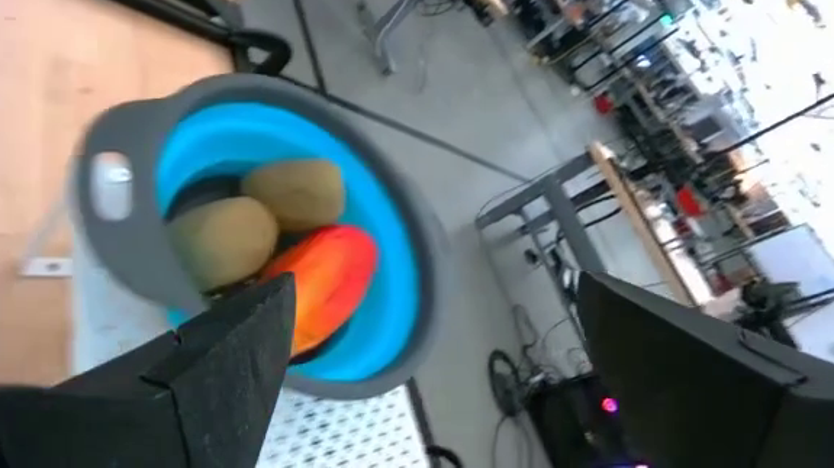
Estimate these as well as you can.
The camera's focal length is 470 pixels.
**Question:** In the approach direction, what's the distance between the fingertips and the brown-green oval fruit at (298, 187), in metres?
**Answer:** 0.196 m

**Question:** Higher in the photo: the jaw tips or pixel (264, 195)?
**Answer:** pixel (264, 195)

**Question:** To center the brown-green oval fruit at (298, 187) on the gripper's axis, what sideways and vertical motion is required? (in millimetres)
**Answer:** 71 mm left, then 38 mm down

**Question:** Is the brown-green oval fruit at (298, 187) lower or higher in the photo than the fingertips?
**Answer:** higher

